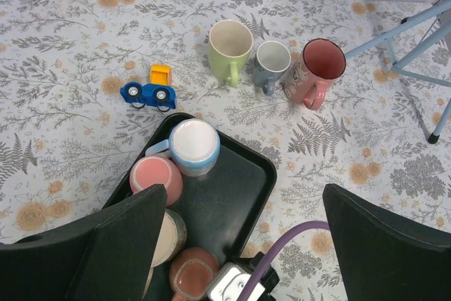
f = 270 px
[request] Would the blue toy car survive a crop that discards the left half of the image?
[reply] no
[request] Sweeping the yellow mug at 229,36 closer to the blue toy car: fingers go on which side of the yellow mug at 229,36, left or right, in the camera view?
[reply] right
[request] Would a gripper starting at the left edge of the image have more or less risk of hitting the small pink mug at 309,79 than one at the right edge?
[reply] less
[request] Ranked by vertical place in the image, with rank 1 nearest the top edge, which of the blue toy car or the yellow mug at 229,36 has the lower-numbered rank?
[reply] the yellow mug
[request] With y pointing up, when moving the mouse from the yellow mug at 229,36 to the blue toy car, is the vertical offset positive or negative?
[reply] negative
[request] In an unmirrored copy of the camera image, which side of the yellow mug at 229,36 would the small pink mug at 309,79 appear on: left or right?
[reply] right
